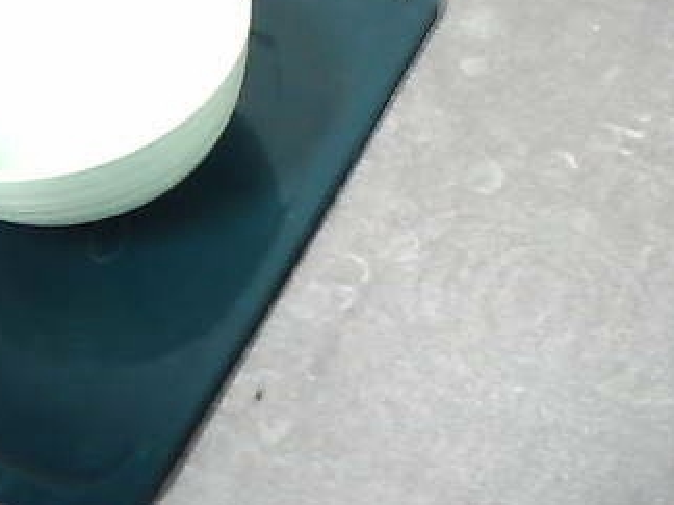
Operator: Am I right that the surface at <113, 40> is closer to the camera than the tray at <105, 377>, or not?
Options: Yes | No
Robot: No
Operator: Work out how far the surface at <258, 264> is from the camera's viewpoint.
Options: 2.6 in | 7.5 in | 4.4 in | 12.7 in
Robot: 12.7 in
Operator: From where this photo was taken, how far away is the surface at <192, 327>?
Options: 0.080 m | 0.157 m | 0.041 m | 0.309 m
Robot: 0.309 m
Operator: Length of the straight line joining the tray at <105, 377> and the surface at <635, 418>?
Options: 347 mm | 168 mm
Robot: 168 mm
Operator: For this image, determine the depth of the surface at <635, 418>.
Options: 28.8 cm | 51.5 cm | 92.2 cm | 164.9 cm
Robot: 28.8 cm
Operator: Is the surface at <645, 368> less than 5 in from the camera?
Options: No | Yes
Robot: No
